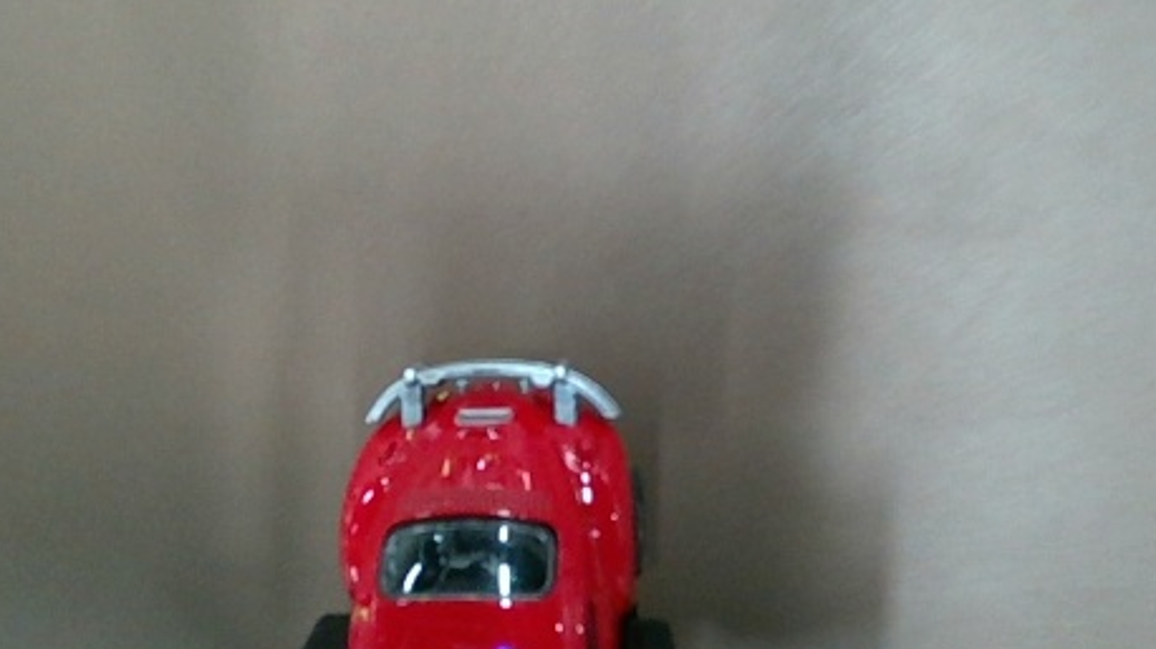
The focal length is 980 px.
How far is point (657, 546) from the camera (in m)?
0.164
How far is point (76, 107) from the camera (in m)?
0.174
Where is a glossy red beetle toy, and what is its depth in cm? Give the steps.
Position in the image: (488, 534)
Edge pixels: (349, 642), (619, 642)
Apparent span = 619 - 349 = 270 px
True span ≈ 3.8 cm
Distance = focal length × true span / apparent span = 980 × 3.8 / 270 = 13.8 cm
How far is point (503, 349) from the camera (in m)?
0.165
